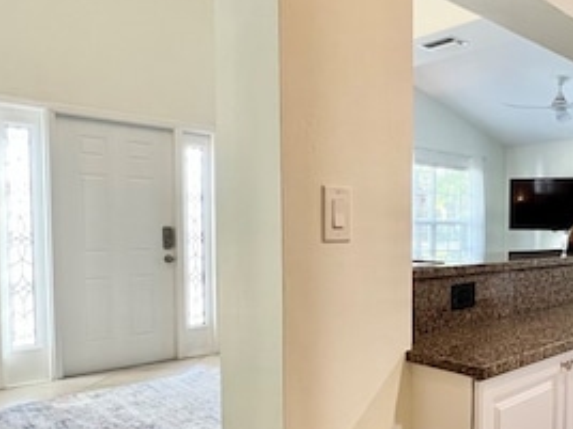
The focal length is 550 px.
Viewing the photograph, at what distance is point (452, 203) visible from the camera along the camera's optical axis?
7214mm

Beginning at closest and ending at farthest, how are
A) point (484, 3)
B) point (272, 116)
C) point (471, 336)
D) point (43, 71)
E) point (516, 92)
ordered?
point (272, 116)
point (471, 336)
point (484, 3)
point (43, 71)
point (516, 92)

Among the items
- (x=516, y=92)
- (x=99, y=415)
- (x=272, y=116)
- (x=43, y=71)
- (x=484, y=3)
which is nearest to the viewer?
(x=272, y=116)

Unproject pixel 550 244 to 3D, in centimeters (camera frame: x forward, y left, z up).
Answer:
(693, -367, -41)

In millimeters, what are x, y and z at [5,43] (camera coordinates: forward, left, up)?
(4362, 1794, 1125)

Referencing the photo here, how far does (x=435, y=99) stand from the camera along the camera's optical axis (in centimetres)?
673

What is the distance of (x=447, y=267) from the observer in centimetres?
164

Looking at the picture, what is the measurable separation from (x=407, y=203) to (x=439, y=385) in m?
0.47

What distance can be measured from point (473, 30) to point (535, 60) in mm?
1014

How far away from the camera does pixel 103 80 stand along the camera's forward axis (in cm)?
469

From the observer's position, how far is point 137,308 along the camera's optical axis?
192 inches

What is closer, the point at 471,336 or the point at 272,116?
the point at 272,116

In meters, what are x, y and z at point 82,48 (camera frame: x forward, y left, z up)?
(4.60, 1.40, 1.20)

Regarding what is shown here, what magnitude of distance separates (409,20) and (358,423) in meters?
1.01

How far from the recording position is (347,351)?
4.09 ft

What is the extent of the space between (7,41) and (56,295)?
179 cm

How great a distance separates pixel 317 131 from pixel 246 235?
0.28 metres

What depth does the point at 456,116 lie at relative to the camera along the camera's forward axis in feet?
23.1

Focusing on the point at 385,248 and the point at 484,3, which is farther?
the point at 484,3

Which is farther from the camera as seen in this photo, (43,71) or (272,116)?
(43,71)

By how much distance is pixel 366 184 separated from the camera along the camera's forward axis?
1293 mm

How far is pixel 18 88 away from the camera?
4.40 meters

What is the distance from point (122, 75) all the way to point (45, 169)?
0.93 m
